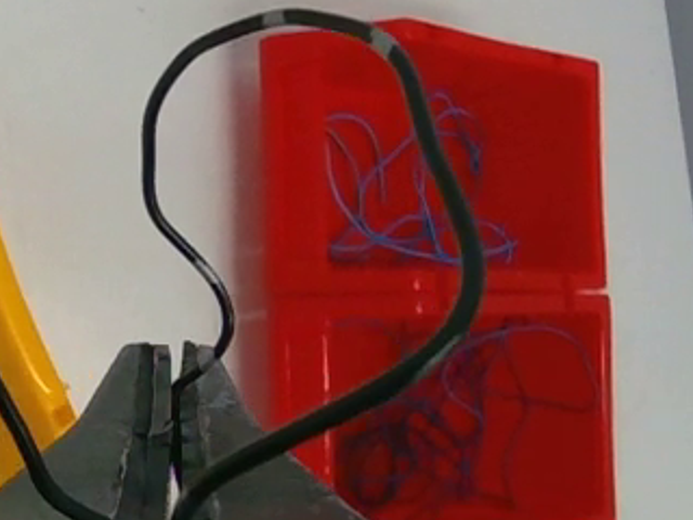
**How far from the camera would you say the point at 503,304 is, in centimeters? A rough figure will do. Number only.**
45

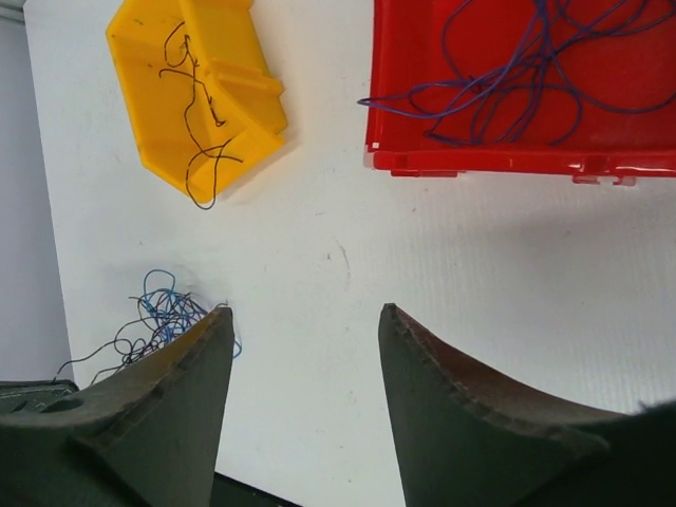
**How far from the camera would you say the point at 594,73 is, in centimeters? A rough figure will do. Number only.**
25

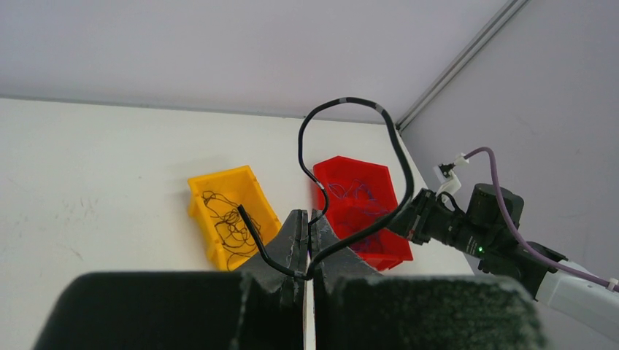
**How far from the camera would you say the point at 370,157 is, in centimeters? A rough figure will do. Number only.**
89

